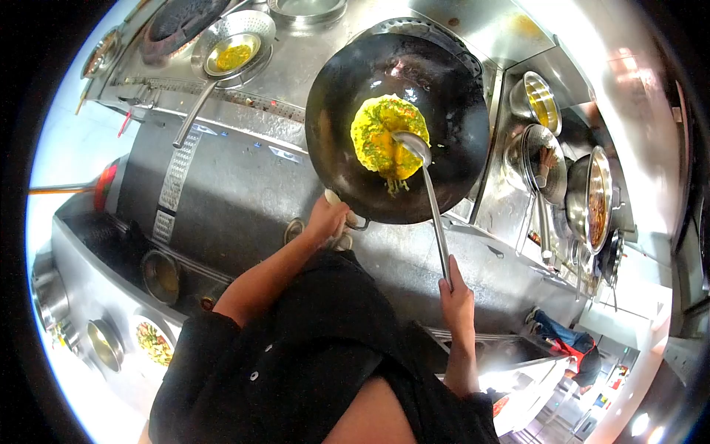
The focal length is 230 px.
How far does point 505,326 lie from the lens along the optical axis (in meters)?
1.974

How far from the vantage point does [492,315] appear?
6.281ft

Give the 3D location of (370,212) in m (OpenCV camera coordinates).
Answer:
(-0.006, -0.058, 0.551)

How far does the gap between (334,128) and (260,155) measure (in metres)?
1.000

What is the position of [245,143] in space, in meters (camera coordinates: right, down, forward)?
(-0.798, -0.589, 1.189)

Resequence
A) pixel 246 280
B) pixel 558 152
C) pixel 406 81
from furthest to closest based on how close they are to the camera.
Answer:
pixel 558 152
pixel 406 81
pixel 246 280

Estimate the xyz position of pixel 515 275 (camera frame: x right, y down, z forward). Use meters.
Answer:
(1.449, 0.392, 1.963)

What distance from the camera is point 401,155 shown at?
613mm

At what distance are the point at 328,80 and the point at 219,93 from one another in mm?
447

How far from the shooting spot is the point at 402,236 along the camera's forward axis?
1.537 m

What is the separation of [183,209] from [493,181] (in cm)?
174.2

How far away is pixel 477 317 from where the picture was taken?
1840 mm

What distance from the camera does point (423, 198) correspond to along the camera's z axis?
0.619 meters

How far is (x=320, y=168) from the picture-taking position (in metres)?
0.464

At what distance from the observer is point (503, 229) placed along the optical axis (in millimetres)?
782

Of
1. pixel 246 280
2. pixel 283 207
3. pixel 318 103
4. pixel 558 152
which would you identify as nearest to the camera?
pixel 246 280

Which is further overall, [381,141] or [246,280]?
[381,141]

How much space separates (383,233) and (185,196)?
1.393 meters

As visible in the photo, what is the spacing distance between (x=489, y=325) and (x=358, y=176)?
203.7 centimetres

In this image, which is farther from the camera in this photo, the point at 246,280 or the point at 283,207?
the point at 283,207

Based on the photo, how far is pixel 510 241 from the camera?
811 mm

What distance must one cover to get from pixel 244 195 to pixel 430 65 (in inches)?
48.52

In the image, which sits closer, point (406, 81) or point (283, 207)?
point (406, 81)
